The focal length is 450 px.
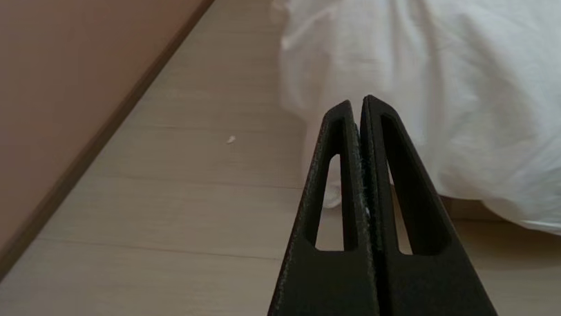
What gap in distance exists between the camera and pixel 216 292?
865 mm

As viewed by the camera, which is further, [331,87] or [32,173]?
[32,173]

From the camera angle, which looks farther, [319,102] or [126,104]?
[126,104]

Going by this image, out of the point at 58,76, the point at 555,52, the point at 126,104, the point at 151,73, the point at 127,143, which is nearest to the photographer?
the point at 555,52

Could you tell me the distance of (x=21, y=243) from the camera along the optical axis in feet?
3.197

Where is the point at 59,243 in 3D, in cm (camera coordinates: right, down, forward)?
(-45.6, 17.7, 98.9)

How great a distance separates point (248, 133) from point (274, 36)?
0.547 metres

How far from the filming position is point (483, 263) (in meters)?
0.840

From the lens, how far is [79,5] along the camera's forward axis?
1098mm

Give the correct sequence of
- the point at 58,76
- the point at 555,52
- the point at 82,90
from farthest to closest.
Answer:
1. the point at 82,90
2. the point at 58,76
3. the point at 555,52

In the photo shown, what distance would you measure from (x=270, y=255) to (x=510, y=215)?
459 mm

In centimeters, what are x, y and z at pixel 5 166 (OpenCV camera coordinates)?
(-53.4, 1.4, 92.6)

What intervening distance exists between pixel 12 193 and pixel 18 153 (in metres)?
0.081

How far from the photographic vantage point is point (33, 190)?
39.60 inches

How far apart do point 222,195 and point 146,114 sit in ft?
1.404

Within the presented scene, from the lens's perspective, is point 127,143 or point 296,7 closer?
point 296,7

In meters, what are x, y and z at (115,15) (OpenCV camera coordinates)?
(-0.446, -0.389, 1.246)

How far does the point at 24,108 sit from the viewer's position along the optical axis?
0.959 m

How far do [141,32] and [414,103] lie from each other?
1.024 m

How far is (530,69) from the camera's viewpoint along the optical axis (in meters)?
0.551

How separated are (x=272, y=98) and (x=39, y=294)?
74.1 cm

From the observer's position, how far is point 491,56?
1.842ft

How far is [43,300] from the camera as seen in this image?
35.07 inches
